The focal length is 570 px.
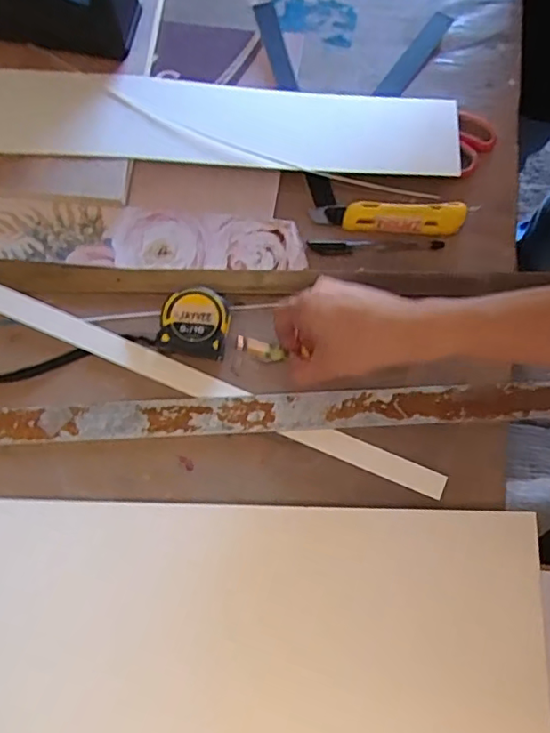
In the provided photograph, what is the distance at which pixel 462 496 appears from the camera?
0.544 meters

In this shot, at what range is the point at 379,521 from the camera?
545 millimetres

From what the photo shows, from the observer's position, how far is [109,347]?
1.904ft

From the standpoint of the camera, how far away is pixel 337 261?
61.3 cm

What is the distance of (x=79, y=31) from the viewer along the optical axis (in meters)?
0.630

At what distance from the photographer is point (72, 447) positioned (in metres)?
0.552

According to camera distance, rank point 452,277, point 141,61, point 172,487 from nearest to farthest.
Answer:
1. point 172,487
2. point 452,277
3. point 141,61

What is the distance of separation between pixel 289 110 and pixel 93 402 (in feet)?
1.266

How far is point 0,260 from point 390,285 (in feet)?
1.353

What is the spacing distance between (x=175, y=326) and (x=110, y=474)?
0.157 meters

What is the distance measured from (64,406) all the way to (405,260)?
382mm

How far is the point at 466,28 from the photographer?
27.52 inches

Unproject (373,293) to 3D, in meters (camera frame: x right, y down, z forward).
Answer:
(0.079, -0.058, 0.465)

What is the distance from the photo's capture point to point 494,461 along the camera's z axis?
1.832 ft

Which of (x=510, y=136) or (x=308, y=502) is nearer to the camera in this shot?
(x=308, y=502)

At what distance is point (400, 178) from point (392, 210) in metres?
0.039

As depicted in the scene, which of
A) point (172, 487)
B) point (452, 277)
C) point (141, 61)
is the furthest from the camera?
point (141, 61)

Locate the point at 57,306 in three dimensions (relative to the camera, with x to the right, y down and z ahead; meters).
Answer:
(-0.226, -0.061, 0.593)

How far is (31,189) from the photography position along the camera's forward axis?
0.617 meters

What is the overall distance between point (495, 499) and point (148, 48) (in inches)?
24.46

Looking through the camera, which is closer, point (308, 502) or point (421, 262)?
point (308, 502)

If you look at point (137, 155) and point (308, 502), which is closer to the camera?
point (308, 502)

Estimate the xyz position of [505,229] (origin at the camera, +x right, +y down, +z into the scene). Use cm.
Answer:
(24.9, -14.6, 63.1)
